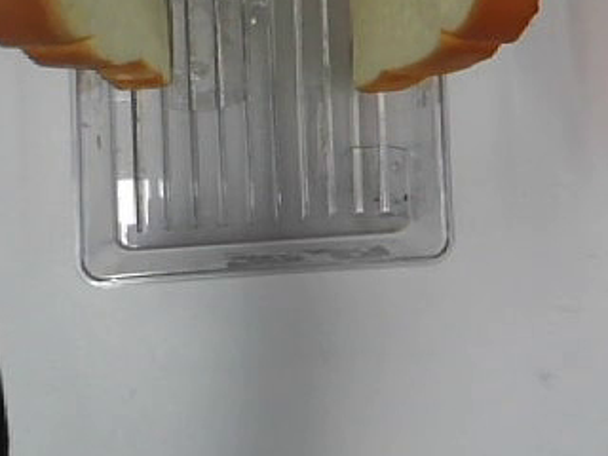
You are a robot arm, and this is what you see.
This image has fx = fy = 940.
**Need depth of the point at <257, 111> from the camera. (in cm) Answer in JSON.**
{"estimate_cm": 37.8}

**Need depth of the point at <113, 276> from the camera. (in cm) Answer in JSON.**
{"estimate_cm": 37.8}

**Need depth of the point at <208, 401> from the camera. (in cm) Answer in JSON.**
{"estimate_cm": 38.4}

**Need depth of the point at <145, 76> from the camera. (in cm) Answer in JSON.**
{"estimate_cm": 34.1}

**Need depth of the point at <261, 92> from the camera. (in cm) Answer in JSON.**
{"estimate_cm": 37.8}

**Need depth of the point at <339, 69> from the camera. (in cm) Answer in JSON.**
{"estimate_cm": 37.9}

